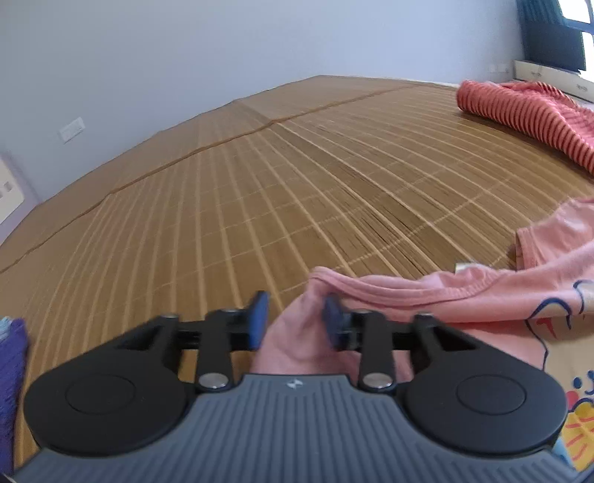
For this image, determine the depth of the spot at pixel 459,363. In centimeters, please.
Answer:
6.1 cm
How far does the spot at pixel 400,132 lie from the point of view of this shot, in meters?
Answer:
0.408 m
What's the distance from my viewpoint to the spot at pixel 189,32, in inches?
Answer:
42.5 in
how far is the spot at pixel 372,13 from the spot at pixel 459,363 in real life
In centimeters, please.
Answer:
206.9 cm
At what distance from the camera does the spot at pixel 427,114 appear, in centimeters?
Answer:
45.6 cm
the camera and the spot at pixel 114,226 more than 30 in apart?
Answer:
No
